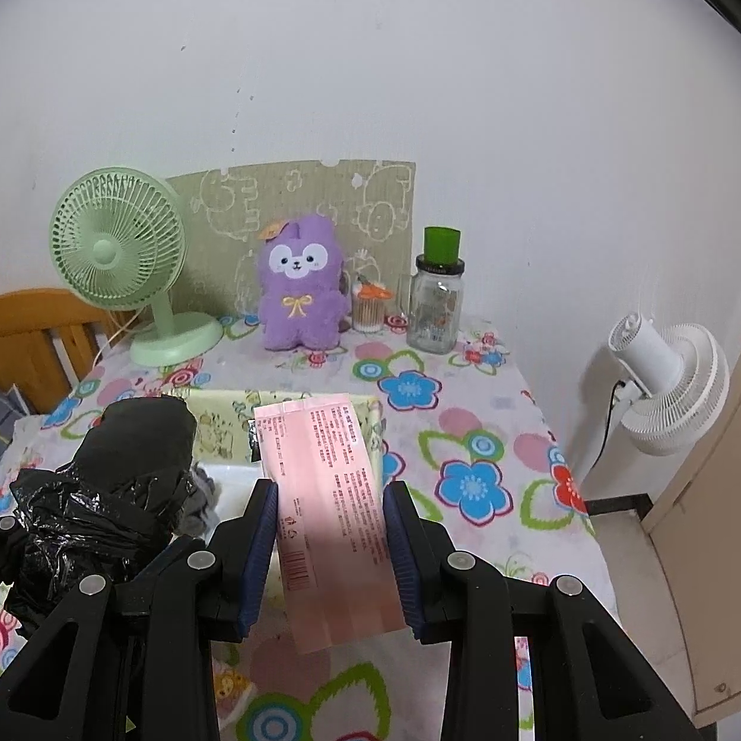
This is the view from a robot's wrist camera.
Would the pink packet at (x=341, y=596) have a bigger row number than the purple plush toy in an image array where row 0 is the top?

Yes

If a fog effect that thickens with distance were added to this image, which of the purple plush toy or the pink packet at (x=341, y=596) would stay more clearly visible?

The pink packet

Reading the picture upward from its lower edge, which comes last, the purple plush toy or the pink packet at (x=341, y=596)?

The purple plush toy

